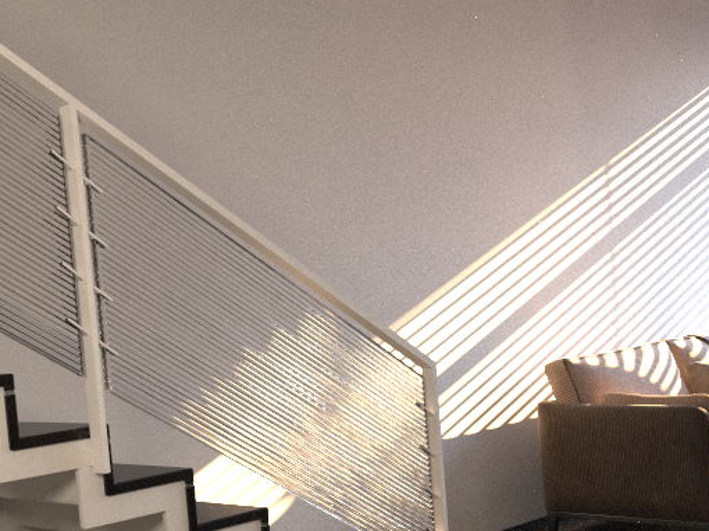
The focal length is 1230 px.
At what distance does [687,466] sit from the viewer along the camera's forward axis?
5673 millimetres

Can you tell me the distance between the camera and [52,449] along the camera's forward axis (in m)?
3.21

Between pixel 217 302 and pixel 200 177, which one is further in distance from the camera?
pixel 200 177

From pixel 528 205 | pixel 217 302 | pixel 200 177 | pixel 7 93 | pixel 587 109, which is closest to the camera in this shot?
pixel 7 93

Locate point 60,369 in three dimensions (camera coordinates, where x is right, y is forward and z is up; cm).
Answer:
(-105, 431, -37)

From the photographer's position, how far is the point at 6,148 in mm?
3124

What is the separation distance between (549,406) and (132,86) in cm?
271

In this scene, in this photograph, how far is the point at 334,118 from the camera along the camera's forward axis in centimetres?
552

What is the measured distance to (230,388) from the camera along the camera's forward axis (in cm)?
364

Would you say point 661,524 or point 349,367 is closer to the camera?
point 349,367

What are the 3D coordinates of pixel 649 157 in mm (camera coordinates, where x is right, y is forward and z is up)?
(1738, 7628, 623)

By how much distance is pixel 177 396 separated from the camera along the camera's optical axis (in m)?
3.48

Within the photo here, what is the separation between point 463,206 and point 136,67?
2.07 metres

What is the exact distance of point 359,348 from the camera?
410cm

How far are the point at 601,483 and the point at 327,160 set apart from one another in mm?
2041

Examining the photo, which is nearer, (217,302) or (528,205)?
(217,302)

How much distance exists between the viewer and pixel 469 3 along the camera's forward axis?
634cm

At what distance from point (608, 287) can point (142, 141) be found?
3.40m

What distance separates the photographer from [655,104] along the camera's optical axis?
7.71 m

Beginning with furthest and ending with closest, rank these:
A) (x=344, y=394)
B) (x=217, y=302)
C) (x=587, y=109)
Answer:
(x=587, y=109) > (x=344, y=394) > (x=217, y=302)

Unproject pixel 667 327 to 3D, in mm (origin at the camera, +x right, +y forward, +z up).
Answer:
(1887, 7680, -386)

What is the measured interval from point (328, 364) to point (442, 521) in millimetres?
804

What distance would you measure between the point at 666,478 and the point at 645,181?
236 centimetres
